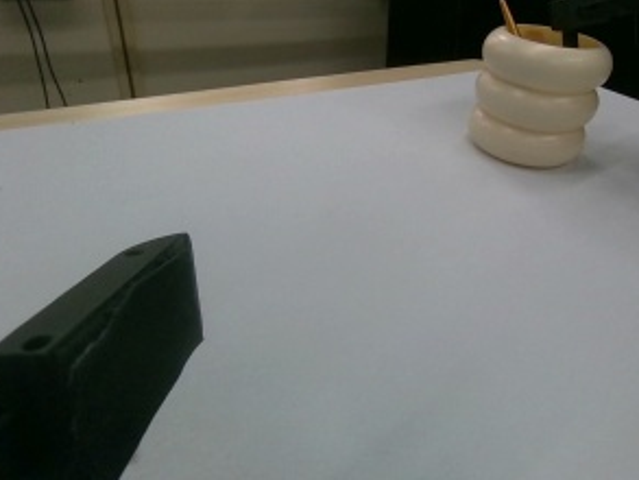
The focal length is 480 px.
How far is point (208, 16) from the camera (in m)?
1.452
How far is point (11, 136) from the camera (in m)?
0.353
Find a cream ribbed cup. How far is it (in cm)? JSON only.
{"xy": [539, 79], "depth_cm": 35.5}
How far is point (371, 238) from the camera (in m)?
0.291
